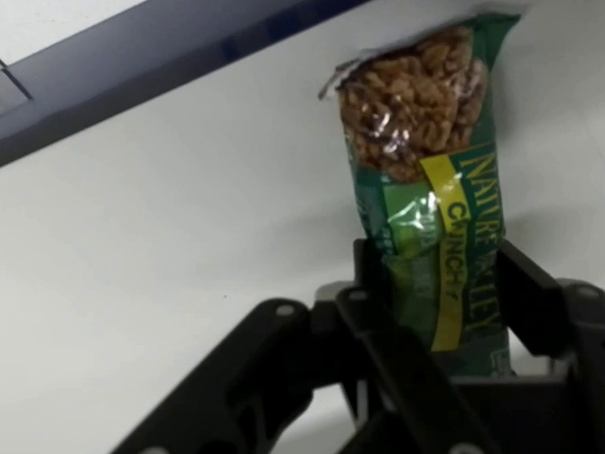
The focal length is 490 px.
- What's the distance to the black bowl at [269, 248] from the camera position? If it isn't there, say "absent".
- absent
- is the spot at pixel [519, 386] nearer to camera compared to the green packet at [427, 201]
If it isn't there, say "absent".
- Yes.
